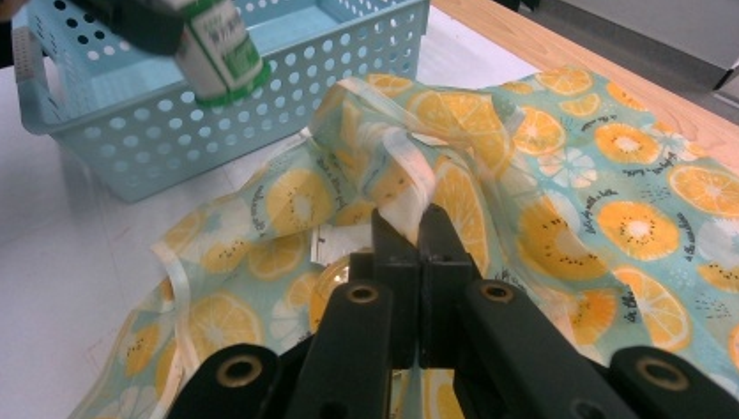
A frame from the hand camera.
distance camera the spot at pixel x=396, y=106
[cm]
Roughly 17.4 cm from the viewpoint.
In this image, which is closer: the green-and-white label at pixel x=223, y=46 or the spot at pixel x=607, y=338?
That's the green-and-white label at pixel x=223, y=46.
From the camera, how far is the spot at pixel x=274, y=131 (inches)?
Depth: 12.2 in.
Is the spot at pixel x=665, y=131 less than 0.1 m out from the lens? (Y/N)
N
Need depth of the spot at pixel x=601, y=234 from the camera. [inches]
Close to 9.9 in.
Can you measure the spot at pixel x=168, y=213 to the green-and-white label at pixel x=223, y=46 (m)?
My estimate is 0.171 m.
